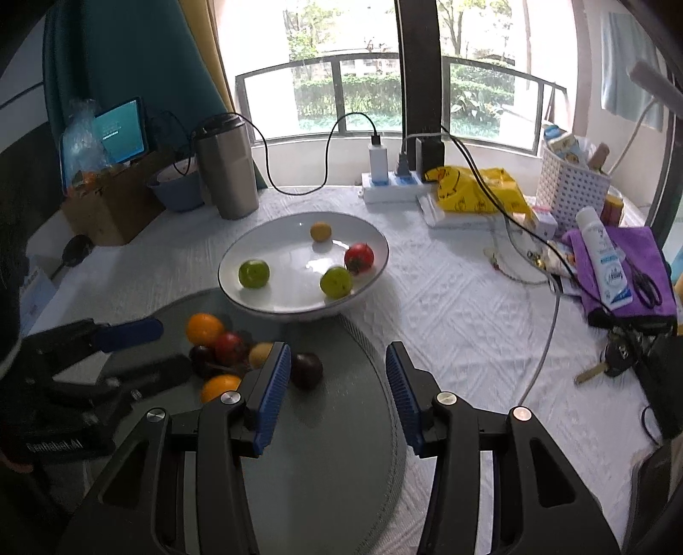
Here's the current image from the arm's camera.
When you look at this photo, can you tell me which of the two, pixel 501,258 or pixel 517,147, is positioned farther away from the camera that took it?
I'd go with pixel 517,147.
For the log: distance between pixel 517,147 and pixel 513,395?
About 212.7 cm, straight-line.
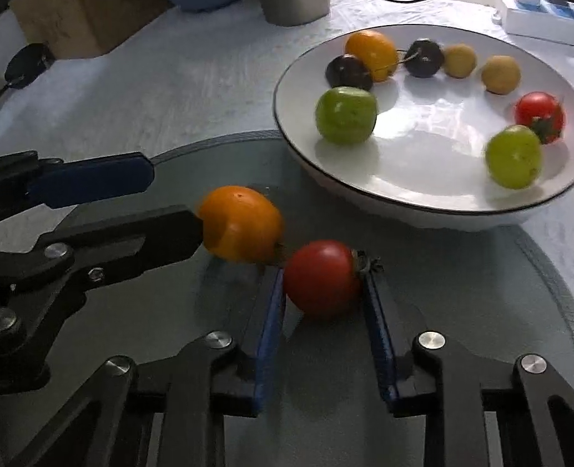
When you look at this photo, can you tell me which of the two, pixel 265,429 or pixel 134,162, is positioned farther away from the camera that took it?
I'd go with pixel 134,162.
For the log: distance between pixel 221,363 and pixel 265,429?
About 5.5 cm, straight-line.
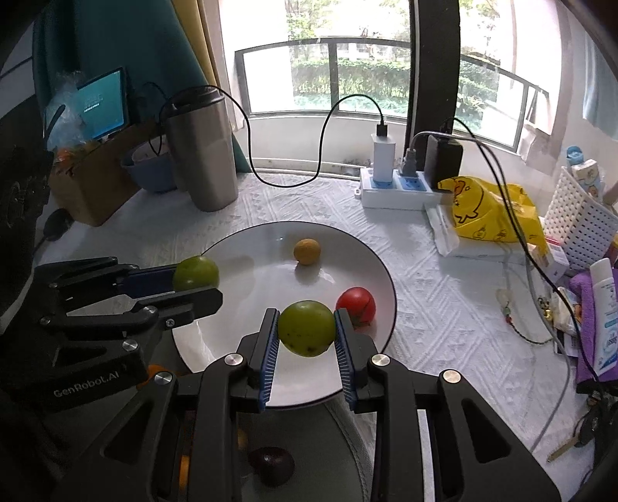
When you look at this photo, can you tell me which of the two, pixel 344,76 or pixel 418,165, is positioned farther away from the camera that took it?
I'd go with pixel 344,76.
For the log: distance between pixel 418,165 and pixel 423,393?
About 33.2 cm, straight-line.
